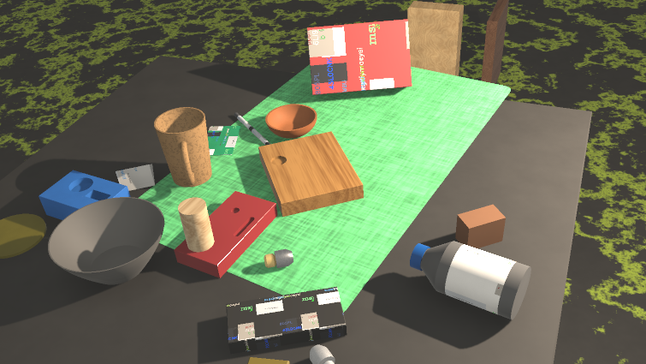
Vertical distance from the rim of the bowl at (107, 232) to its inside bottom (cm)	5
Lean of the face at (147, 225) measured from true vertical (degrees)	34
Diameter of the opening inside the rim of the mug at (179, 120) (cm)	7
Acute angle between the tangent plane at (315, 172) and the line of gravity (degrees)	90
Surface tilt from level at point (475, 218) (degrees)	0
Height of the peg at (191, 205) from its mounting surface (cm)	6
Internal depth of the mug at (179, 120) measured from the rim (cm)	9
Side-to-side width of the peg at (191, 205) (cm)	3
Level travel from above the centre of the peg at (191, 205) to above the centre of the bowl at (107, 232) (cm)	11
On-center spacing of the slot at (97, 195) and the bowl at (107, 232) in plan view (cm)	12
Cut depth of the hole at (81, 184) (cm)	1
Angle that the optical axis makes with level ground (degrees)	36
